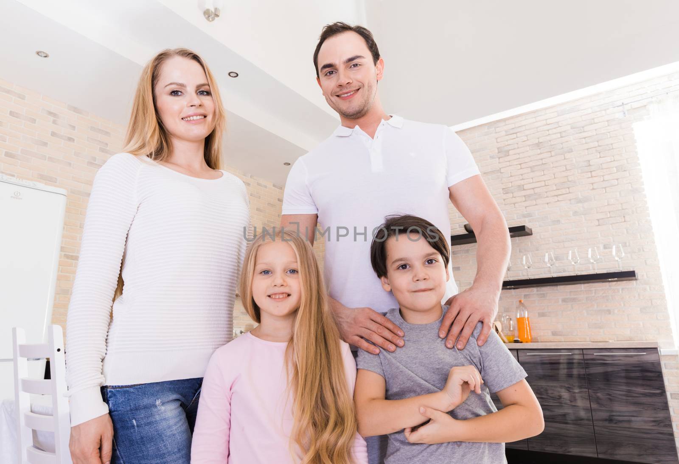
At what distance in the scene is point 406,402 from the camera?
108cm

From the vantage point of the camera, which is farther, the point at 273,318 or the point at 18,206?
the point at 18,206

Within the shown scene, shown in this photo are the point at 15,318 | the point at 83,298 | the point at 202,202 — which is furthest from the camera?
the point at 15,318

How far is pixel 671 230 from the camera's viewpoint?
400 centimetres

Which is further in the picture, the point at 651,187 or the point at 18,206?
the point at 651,187

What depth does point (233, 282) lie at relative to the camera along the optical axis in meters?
1.33

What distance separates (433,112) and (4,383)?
11.8 feet

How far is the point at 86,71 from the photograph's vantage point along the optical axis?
10.5ft

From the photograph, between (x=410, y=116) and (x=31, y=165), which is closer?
(x=31, y=165)

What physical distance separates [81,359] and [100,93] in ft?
10.1

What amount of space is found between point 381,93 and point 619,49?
1796 millimetres

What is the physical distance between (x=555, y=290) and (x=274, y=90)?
10.5ft

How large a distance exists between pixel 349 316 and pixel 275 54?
9.73 feet

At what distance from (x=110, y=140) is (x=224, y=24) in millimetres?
1523

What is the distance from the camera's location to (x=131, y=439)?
1.01 meters

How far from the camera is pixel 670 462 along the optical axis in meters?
3.25

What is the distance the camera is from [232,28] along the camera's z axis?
3297 millimetres

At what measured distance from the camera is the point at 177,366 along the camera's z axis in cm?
112

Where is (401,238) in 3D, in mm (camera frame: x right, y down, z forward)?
(173, 18, 1287)

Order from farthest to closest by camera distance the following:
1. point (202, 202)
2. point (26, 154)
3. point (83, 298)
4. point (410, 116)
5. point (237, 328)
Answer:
1. point (237, 328)
2. point (410, 116)
3. point (26, 154)
4. point (202, 202)
5. point (83, 298)

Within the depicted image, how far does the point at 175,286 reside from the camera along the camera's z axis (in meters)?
1.16

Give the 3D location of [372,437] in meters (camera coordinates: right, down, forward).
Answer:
(0.09, 0.55, 1.22)

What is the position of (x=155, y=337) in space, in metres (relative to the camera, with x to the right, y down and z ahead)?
(-0.44, 0.25, 1.10)
